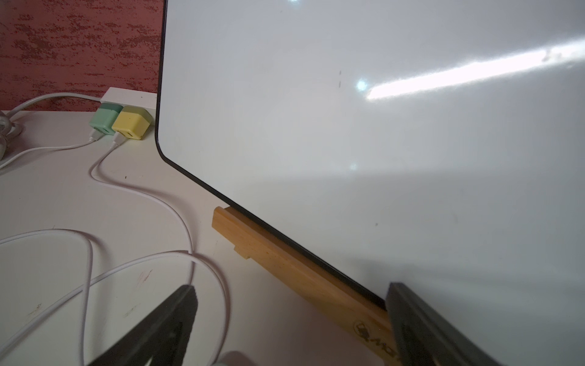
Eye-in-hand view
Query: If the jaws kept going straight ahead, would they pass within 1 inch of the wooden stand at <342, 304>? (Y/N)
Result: N
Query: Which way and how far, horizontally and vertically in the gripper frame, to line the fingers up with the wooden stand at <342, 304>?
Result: right 0.032 m; down 0.033 m
